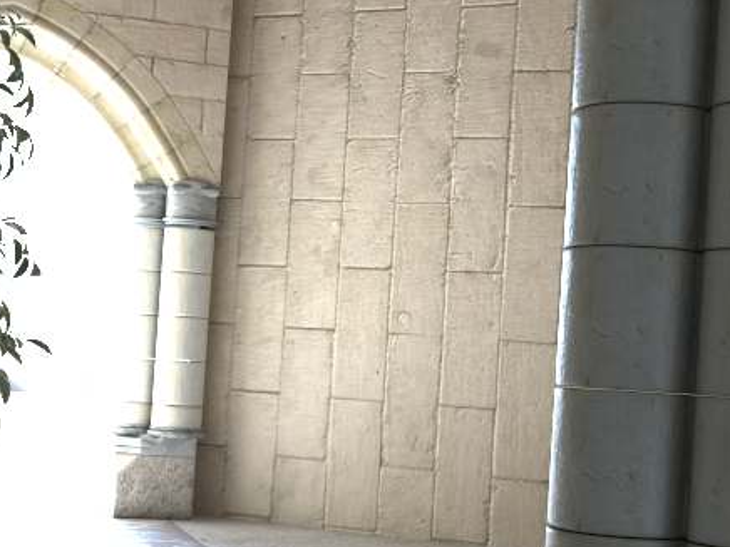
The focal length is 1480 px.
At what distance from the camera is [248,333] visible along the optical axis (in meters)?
8.00

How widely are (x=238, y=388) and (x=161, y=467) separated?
60 cm

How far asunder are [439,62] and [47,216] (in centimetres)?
312

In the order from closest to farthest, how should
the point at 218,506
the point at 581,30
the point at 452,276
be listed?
the point at 581,30 → the point at 452,276 → the point at 218,506

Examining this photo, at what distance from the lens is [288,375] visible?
7.86 metres

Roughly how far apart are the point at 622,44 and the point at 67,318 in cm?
751

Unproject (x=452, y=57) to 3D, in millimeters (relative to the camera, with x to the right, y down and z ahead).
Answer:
(450, -1095, 7572)

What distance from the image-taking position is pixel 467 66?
7.53m

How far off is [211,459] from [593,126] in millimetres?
5893

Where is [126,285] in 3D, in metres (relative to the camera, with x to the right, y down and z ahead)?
(-1.26, 0.07, 7.98)

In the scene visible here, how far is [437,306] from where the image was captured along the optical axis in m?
7.48

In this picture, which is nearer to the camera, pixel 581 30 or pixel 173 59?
pixel 581 30

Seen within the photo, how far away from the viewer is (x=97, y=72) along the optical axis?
7.79m

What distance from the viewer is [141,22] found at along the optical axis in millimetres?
7843

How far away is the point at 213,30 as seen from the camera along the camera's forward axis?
795cm

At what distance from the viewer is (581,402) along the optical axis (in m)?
2.37

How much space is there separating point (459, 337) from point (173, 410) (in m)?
1.56

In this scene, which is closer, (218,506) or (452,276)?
(452,276)

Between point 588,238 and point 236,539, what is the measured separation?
16.1ft

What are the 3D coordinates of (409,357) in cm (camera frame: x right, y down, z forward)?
(23, 43, 754)

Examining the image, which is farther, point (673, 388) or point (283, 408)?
point (283, 408)

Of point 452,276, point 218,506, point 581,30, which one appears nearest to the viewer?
point 581,30

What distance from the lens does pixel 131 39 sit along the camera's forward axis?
25.7ft
